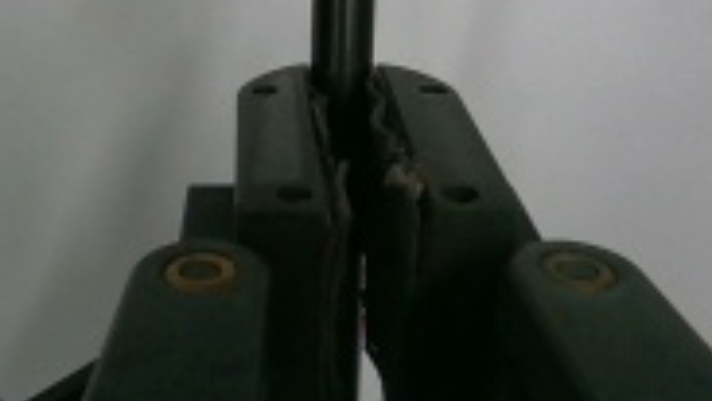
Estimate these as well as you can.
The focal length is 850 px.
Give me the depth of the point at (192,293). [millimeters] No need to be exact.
Around 71 millimetres
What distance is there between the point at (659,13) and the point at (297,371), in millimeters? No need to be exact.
Around 120 millimetres
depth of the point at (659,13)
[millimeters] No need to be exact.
Around 169 millimetres
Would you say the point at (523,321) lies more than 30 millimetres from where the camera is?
Yes
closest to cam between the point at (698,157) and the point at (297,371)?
The point at (297,371)
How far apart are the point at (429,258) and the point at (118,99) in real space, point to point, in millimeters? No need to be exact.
Around 103 millimetres
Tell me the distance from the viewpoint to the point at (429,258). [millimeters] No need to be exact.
Around 77 millimetres
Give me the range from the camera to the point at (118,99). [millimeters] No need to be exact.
Around 162 millimetres
